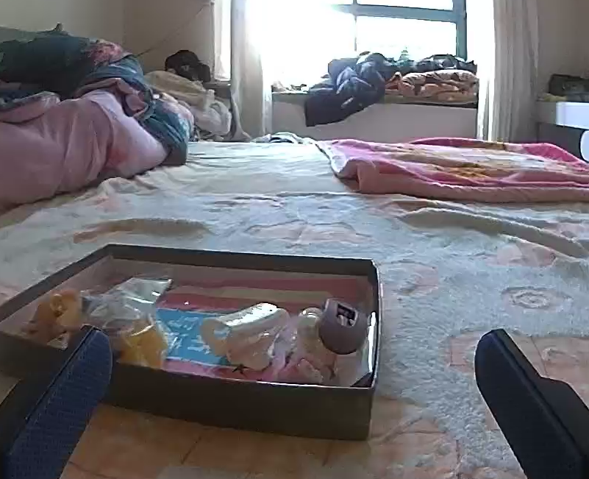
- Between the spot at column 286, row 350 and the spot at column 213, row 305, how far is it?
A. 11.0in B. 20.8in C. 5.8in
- C. 5.8in
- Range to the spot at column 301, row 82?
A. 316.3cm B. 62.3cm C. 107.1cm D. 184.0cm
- A. 316.3cm
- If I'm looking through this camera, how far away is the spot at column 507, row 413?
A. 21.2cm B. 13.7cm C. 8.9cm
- C. 8.9cm
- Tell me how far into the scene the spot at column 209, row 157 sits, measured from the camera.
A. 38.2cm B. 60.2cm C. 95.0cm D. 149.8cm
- D. 149.8cm
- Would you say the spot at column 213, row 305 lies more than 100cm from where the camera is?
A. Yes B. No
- B. No
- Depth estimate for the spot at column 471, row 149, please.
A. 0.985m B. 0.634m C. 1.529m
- C. 1.529m
